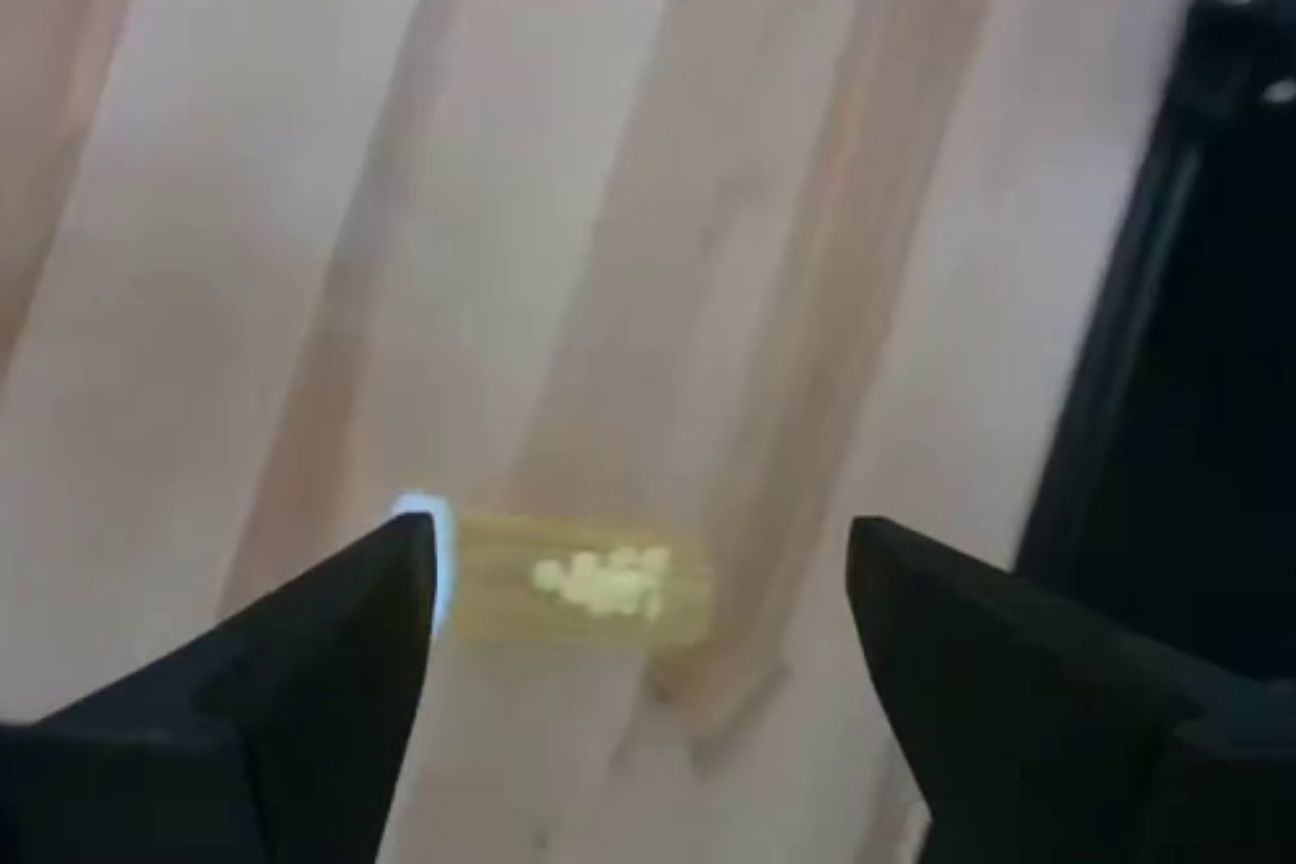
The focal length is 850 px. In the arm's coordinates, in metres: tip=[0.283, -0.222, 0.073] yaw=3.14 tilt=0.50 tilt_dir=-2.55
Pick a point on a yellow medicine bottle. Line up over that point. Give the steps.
Yellow medicine bottle: at (576, 581)
Where the gripper would land: (485, 475)
Gap right in the image ≈ 0.018 m
Gap up in the image ≈ -0.023 m
Image right, in the arm's axes = (cos(yaw), sin(yaw)) = (cos(3.14), sin(3.14)) = (-1.000, 0.002)
Image up, in the arm's axes = (-sin(yaw), cos(yaw)) = (-0.002, -1.000)
Move = gap right × image right + gap up × image up = 0.018 × (-1.000, 0.002) + (-0.023) × (-0.002, -1.000) = (-0.018, 0.023) m
New position = tip + move = (0.283, -0.222) + (-0.018, 0.023) = (0.265, -0.199) m
Distance to move = √((-0.018)² + 0.023²) = 0.029 m
Lined up already (within 0.02 m)? 0.029 ≥ 0.02, so no
